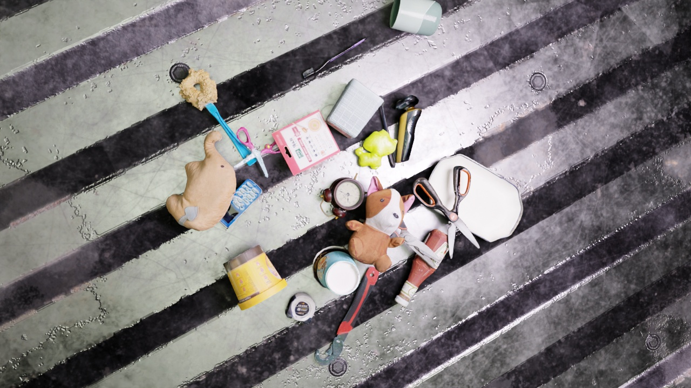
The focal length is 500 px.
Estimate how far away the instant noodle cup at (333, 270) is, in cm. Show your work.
Opposite edges: (337, 246), (337, 295)
Actual size ≈ 11.5 cm
Size in the image = 295 - 246 = 49 px
Distance = focal length * actual size / size in the image = 500 * 11.5 / 49 = 117.3 cm
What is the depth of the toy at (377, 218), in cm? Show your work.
Opposite edges: (396, 190), (359, 262)
Actual size ≈ 18.8 cm
Size in the image = sqrt((396 - 359)^2 + (262 - 190)^2) = 81 px
Distance = focal length * actual size / size in the image = 500 * 18.8 / 81 = 116.0 cm
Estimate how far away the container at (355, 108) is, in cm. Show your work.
Opposite edges: (369, 88), (337, 131)
Actual size ≈ 12.4 cm
Size in the image = sqrt((369 - 337)^2 + (131 - 88)^2) = 54 px
Distance = focal length * actual size / size in the image = 500 * 12.4 / 54 = 114.8 cm
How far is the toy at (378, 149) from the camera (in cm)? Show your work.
Opposite edges: (389, 134), (359, 165)
Actual size ≈ 10.6 cm
Size in the image = sqrt((389 - 359)^2 + (165 - 134)^2) = 43 px
Distance = focal length * actual size / size in the image = 500 * 10.6 / 43 = 123.3 cm
